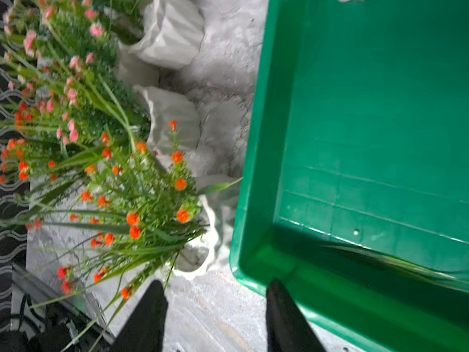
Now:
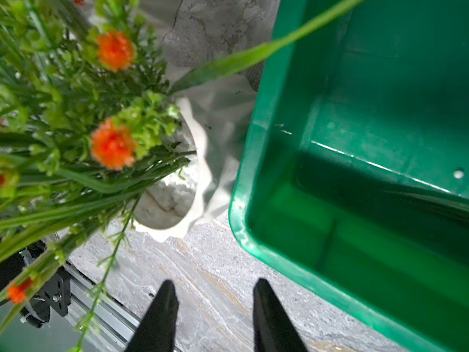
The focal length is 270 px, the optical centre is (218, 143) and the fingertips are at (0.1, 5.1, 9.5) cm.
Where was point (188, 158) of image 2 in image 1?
[205, 229]
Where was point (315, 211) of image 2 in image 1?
[284, 261]
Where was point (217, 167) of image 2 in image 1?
[221, 232]
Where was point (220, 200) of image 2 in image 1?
[224, 252]
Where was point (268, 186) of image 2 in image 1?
[253, 243]
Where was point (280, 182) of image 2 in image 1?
[262, 243]
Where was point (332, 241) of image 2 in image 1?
[294, 278]
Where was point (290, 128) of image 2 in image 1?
[266, 209]
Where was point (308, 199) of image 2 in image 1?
[280, 254]
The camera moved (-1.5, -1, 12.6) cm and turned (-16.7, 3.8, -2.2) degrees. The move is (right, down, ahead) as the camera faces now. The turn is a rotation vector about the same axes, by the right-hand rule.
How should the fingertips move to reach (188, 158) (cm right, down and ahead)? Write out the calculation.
In image 1: (205, 229)
Lens distortion: small, but non-square pixels can throw off triangulation
Estimated depth ≈ 15.1 cm
Right of the camera = (x − centre x) × depth / focal length = (188 − 218) × 15.1 / 270 = -1.7 cm
Down from the camera = (y − centre y) × depth / focal length = (158 − 143) × 15.1 / 270 = 0.8 cm
From the fingertips = (right, down, depth) − fingertips = (-1.7, 0.8, 15.1) − (0.1, 5.1, 9.5) = (-1.8, -4.3, 5.6) cm
Would closing now pinch that exact spot? no
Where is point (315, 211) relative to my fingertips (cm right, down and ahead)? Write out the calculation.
In image 1: (284, 261)
Lens distortion: small
Without the rotation = (284, 261) rotated by (16.7, -3.8, 2.2) degrees = (258, 177)
Parallax in x = 258 − 315 = -57 px
Pixels from centre = 258 − 218 = 40 px
Depth = (focal length × move right − pixels from centre × move ahead) / parallax = (270 × (-1.5) − 40 × 12.6) / (-57) = (-405 − 504) / (-57) = -909 / (-57) = 15.9 cm
Right of the camera ≈ 5.8 cm
Down from the camera ≈ 3.7 cm
From the fingertips = (right, down, depth) − fingertips = (5.8, 3.7, 15.9) − (0.1, 5.1, 9.5) = (5.7, -1.4, 6.4) cm
Would closing now pinch that exact spot? no
